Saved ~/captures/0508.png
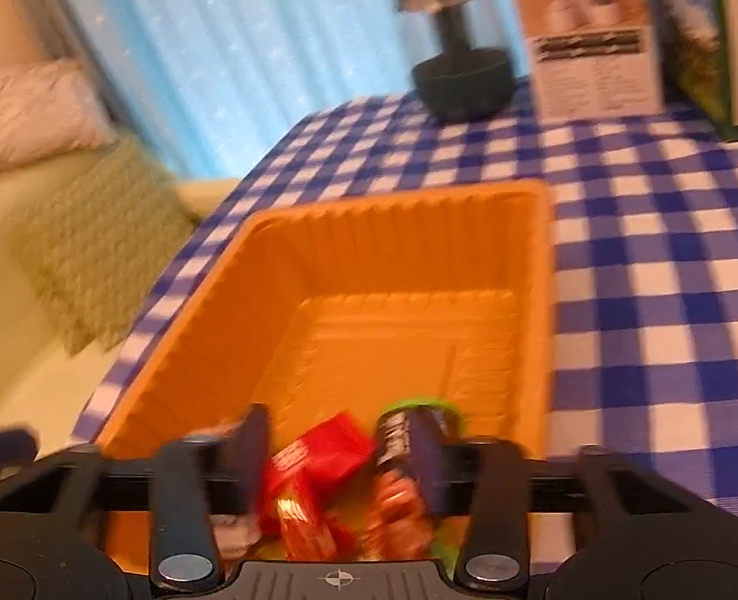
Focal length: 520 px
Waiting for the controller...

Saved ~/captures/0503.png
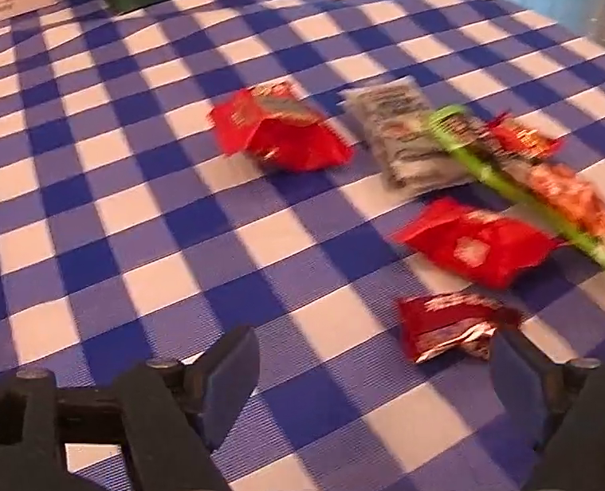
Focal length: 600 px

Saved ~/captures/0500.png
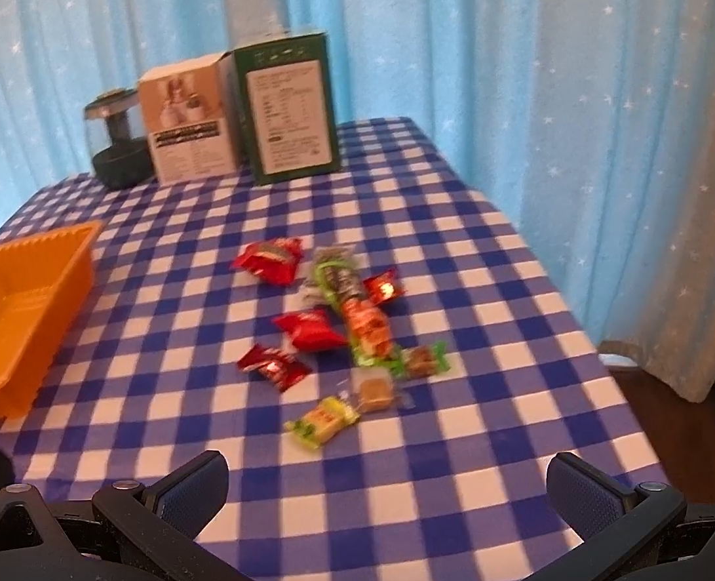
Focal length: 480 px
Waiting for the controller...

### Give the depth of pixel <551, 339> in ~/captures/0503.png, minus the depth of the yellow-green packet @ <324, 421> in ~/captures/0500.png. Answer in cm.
-10.6 cm.

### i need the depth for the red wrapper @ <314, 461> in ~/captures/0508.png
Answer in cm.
23.9 cm.

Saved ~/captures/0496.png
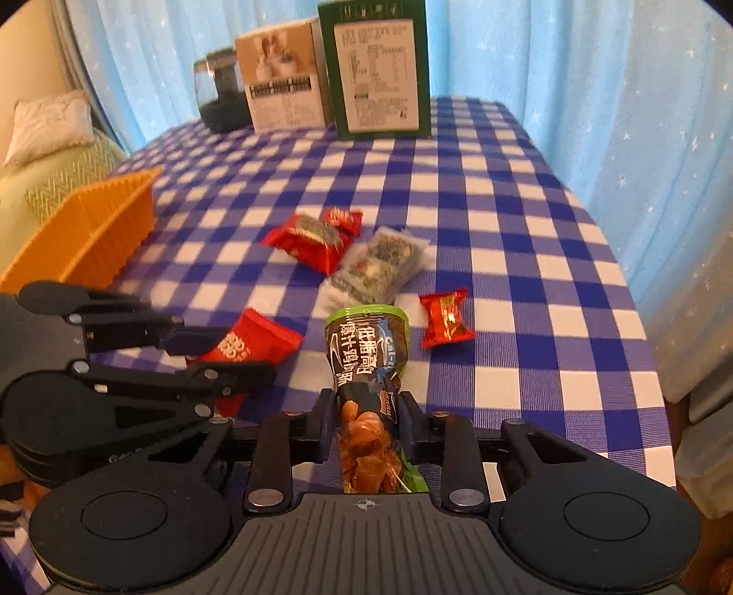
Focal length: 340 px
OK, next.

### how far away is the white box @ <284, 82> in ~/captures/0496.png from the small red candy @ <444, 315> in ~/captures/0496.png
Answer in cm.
46.2 cm.

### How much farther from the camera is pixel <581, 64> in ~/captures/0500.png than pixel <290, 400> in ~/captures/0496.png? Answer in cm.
59.3 cm.

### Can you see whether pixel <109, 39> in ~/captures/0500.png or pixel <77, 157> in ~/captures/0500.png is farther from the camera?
Pixel <77, 157> in ~/captures/0500.png.

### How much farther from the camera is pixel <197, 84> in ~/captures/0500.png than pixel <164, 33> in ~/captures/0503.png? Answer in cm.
26.0 cm.

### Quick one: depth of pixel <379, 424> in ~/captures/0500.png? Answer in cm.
33.3 cm.

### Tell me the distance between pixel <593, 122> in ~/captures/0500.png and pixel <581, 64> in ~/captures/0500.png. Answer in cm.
12.0 cm.

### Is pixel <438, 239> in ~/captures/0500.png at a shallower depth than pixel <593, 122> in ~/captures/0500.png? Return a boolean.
True

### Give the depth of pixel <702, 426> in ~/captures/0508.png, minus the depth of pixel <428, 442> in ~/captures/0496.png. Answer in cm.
12.2 cm.

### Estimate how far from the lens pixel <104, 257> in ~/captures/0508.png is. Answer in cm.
106.5 cm.

